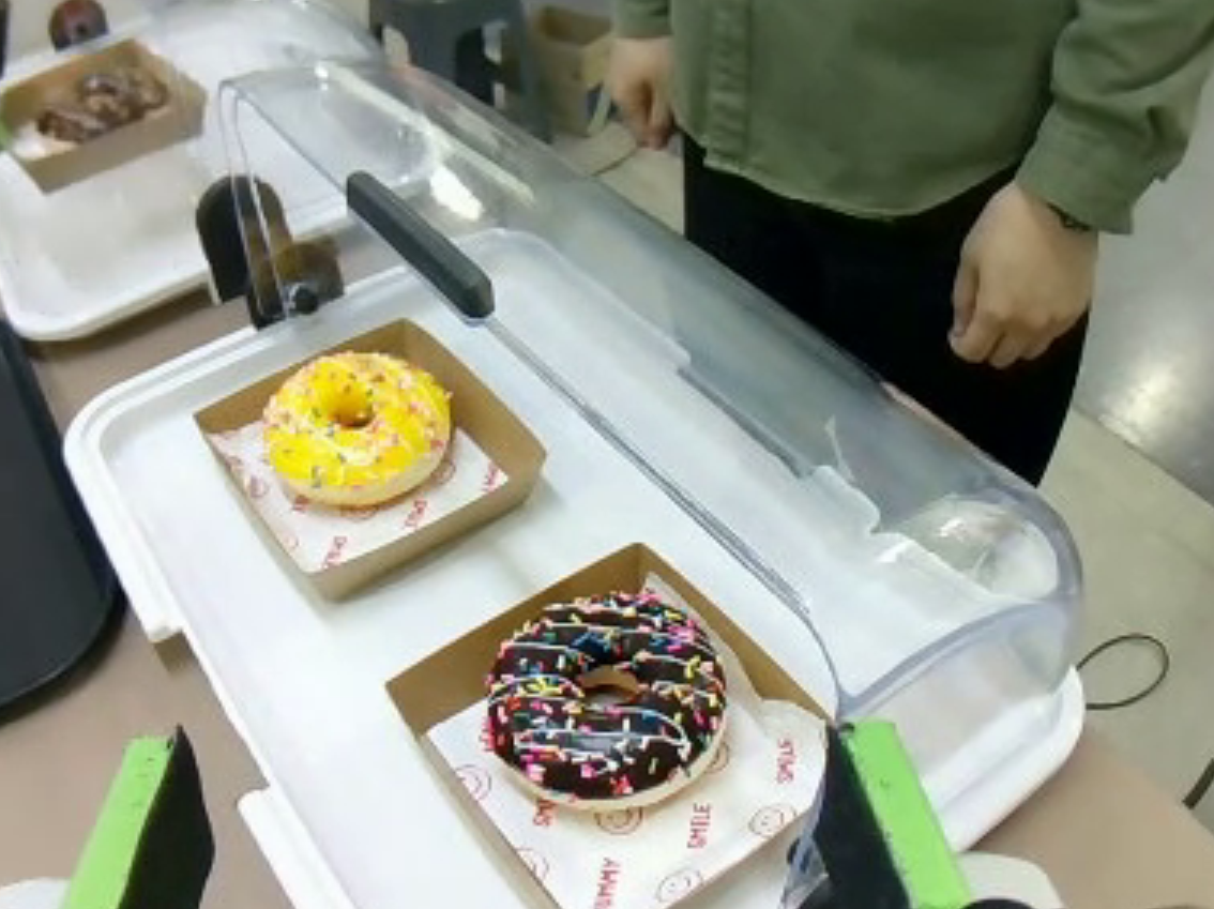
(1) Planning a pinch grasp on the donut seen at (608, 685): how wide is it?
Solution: About 9.1 cm
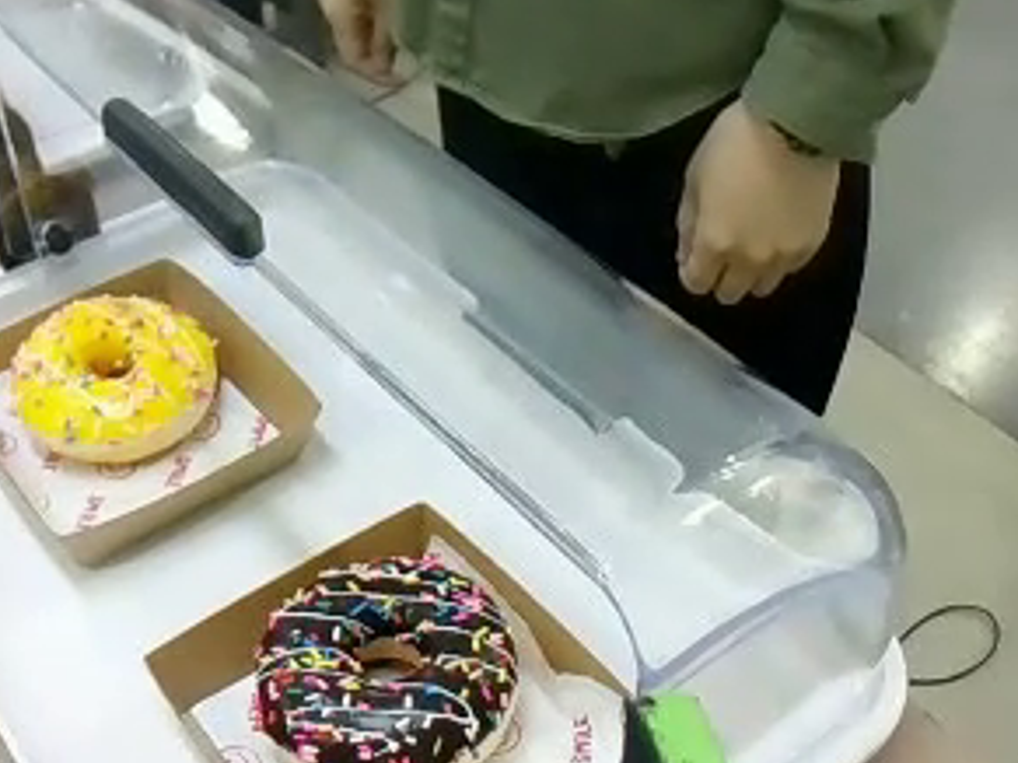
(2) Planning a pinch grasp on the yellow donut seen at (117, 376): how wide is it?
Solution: About 9.2 cm
